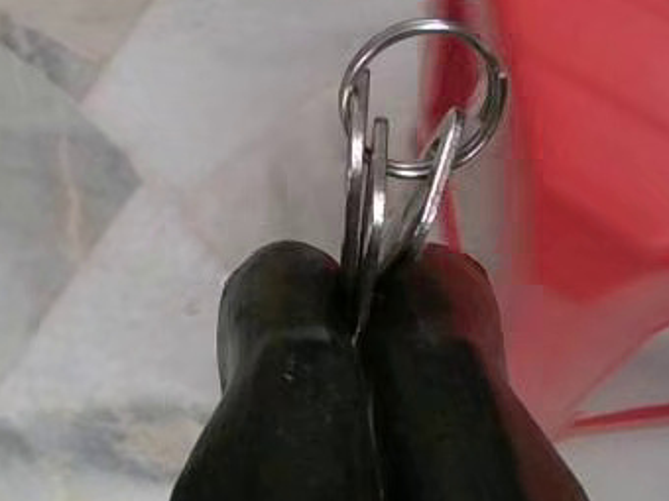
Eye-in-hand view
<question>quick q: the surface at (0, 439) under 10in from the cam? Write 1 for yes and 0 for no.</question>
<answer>0</answer>
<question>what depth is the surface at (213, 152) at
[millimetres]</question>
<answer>About 832mm.</answer>
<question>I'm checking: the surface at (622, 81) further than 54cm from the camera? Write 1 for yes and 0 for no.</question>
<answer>0</answer>
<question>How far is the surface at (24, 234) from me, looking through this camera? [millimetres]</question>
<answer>About 842mm.</answer>
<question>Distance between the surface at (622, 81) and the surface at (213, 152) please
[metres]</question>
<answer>About 0.568m.</answer>
